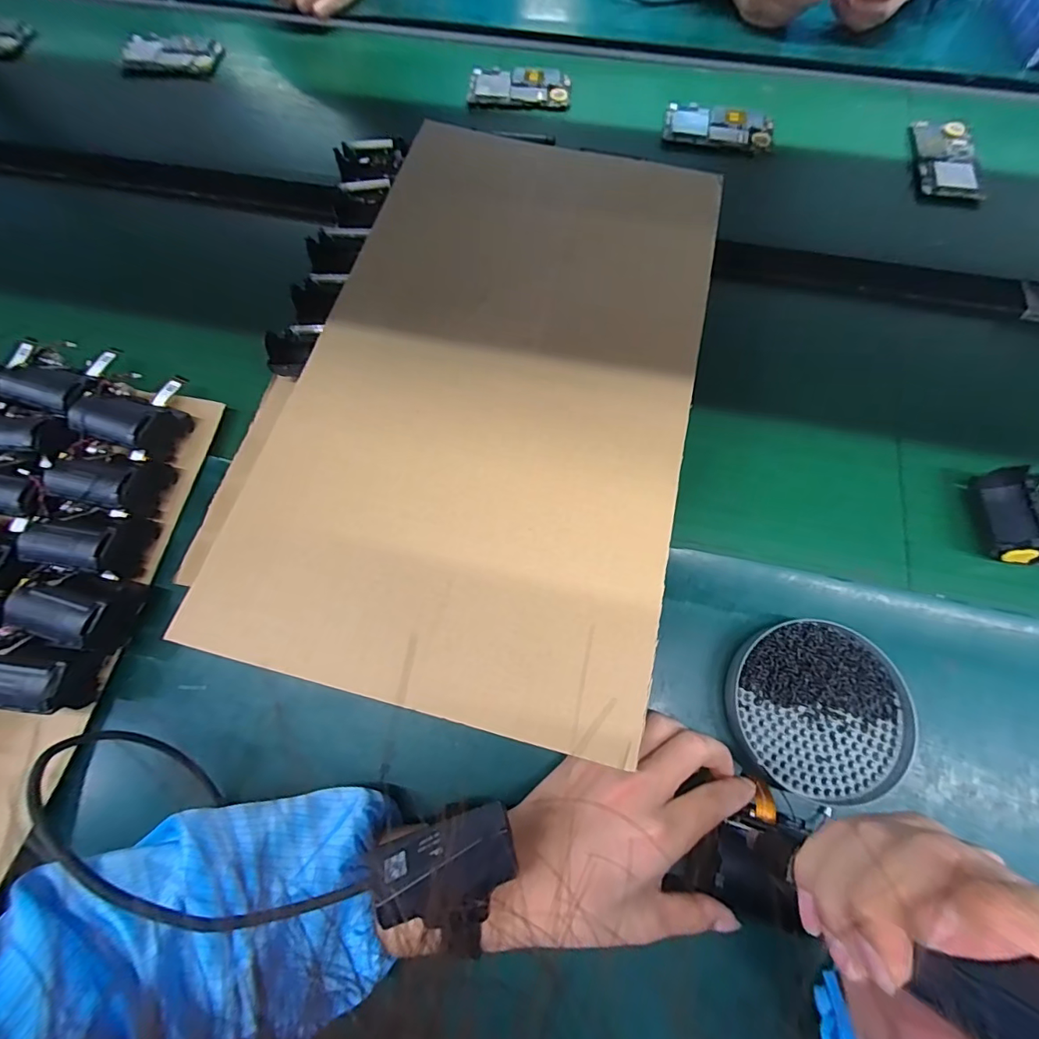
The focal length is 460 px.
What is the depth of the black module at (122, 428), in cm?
38.7
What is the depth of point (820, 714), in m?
0.309
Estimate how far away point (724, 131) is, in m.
0.532
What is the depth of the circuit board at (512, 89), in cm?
56.0
